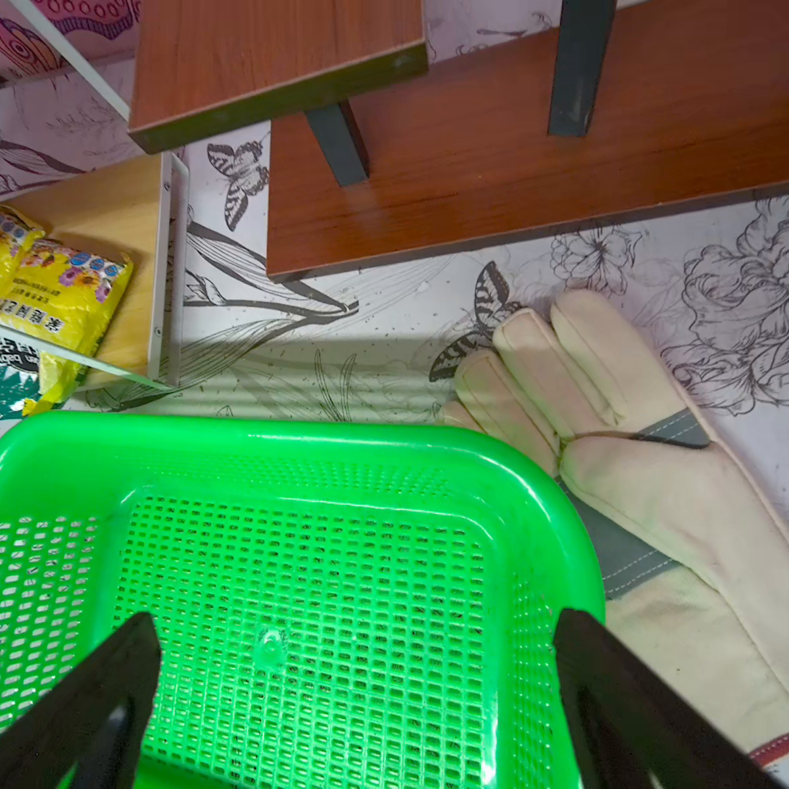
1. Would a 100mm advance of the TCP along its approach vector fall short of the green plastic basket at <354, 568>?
Yes.
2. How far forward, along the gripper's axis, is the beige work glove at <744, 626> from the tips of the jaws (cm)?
Close to 9.2cm.
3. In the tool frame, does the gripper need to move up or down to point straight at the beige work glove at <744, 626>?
For pointing at the beige work glove at <744, 626>, the required vertical shift in the tool frame is down.
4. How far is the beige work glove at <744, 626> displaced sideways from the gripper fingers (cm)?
19.8cm to the right, roughly.
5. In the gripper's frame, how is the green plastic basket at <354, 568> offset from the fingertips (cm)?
Shift 0.5cm to the left, 15.0cm down and 15.6cm forward.
